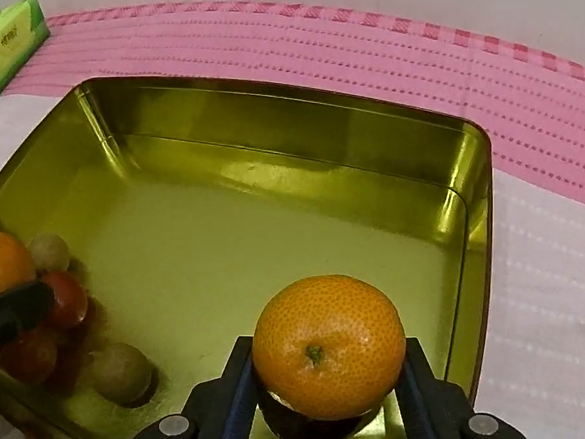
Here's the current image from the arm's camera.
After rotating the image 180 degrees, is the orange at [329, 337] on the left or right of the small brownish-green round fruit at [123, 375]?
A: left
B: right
A: left
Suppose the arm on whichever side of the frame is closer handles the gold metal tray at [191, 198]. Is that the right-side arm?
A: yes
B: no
B: no
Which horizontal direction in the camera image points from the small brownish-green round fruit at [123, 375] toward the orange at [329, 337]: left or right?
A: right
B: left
A: right
